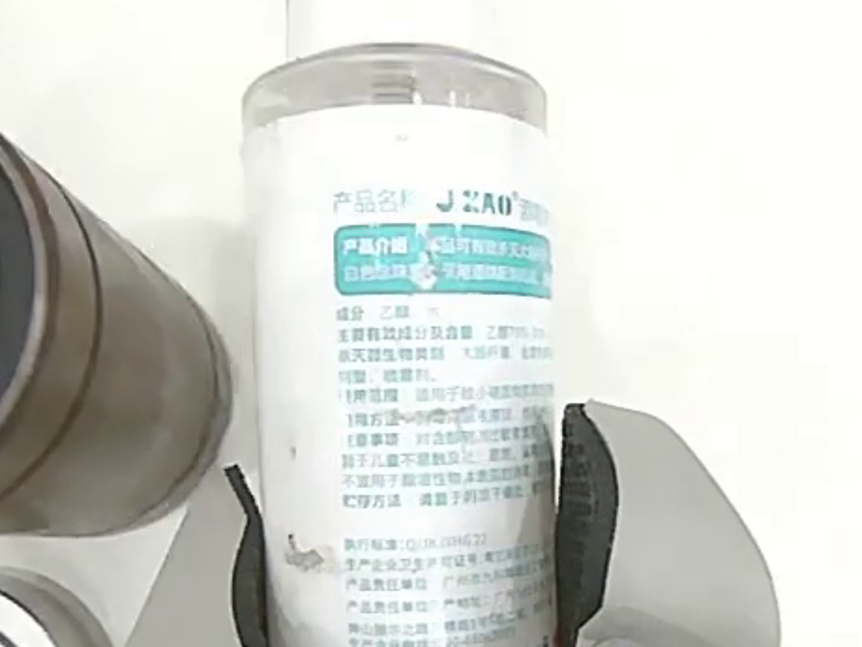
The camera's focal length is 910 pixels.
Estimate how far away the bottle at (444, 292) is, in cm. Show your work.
Physical span: about 3.3 cm
Edges: (256, 301), (552, 287)
Span in pixels = sqrt((552 - 256)^2 + (301 - 287)^2) = 296 px
Distance from the camera = focal length * physical span / span in pixels = 910 * 3.3 / 296 = 10.1 cm
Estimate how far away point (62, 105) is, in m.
0.17
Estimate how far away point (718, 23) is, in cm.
17.3
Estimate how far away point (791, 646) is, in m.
0.16
